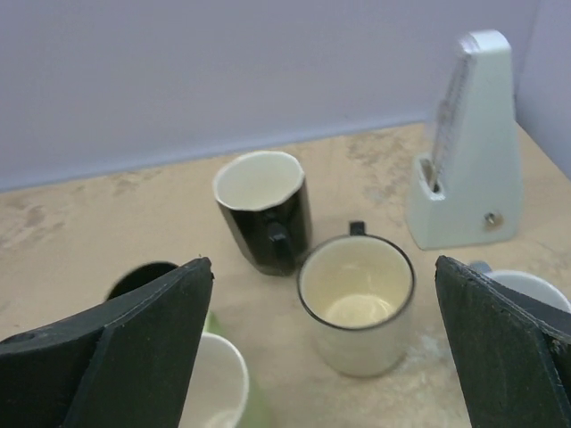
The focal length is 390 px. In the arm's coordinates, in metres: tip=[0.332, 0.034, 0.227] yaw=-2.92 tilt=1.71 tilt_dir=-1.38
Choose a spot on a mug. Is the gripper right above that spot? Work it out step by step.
Mug: at (258, 183)
Going straight down, the gripper lands: below the image
Offset right in the image ≈ -0.076 m
Offset up in the image ≈ 0.221 m
Image right, in the arm's axes = (cos(yaw), sin(yaw)) = (cos(-2.92), sin(-2.92)) = (-0.976, -0.220)
Image up, in the arm's axes = (-sin(yaw), cos(yaw)) = (0.220, -0.976)
Move = offset right · image right + offset up · image up = -0.076 · (-0.976, -0.220) + 0.221 · (0.220, -0.976) = (0.123, -0.199) m
Target = tip + move = (0.332, 0.034) + (0.123, -0.199) = (0.455, -0.165) m
Length of the move = √(0.123² + (-0.199)²) = 0.234 m
Lined up (within 0.02 m)? 0.234 ≥ 0.02, so no
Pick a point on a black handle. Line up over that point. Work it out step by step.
Black handle: at (279, 238)
Going straight down, the gripper lands: below the image
Offset right in the image ≈ -0.048 m
Offset up in the image ≈ 0.138 m
Image right, in the arm's axes = (cos(yaw), sin(yaw)) = (cos(-2.92), sin(-2.92)) = (-0.976, -0.220)
Image up, in the arm's axes = (-sin(yaw), cos(yaw)) = (0.220, -0.976)
Move = offset right · image right + offset up · image up = -0.048 · (-0.976, -0.220) + 0.138 · (0.220, -0.976) = (0.077, -0.124) m
Target = tip + move = (0.332, 0.034) + (0.077, -0.124) = (0.409, -0.090) m
Length of the move = √(0.077² + (-0.124)²) = 0.146 m
Lined up already (within 0.02 m)? 0.146 ≥ 0.02, so no
